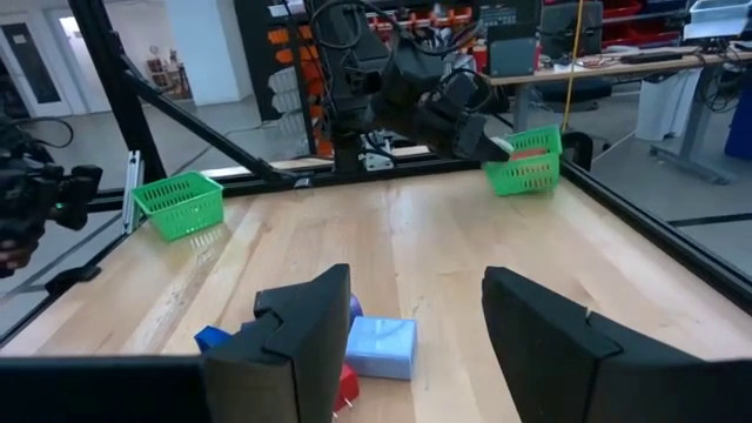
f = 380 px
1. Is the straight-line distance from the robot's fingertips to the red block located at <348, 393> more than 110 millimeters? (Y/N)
Y
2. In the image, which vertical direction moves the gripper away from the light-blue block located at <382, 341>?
up
